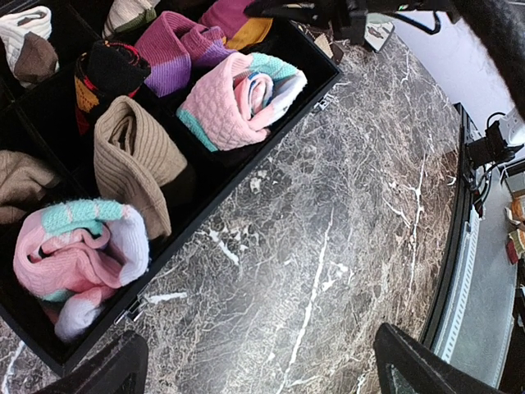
**Question:** Which image half, right or left, should the arm drop a lid in so it shares a side with the sock @ (x=113, y=71)?
**Answer:** left

**Question:** Pushing it away from the image centre, which direction does the sock @ (x=113, y=71) go: right or left?
**Answer:** left

